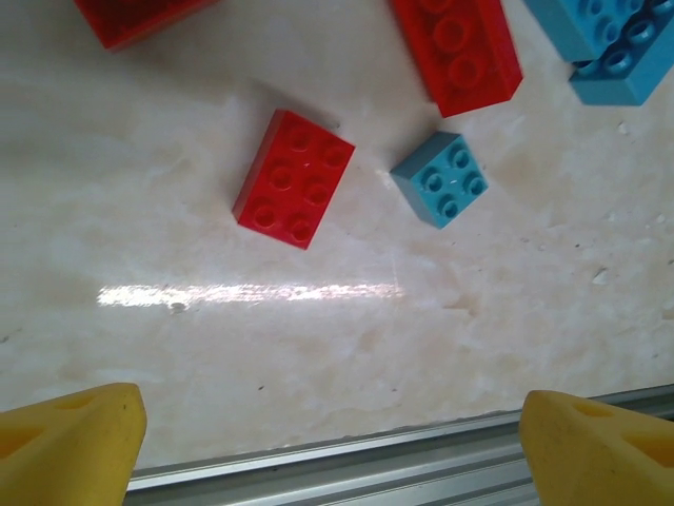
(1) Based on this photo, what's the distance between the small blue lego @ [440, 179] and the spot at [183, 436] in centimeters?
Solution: 17.7 cm.
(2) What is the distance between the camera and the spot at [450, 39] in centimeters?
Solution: 16.3 cm.
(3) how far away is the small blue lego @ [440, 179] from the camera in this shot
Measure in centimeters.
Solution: 18.2 cm.
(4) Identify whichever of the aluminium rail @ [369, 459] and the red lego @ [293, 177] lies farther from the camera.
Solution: The aluminium rail.
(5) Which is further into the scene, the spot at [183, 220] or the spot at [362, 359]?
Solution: The spot at [362, 359].
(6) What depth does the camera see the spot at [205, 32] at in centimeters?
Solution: 15.2 cm.
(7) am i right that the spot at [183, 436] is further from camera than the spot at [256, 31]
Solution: Yes.
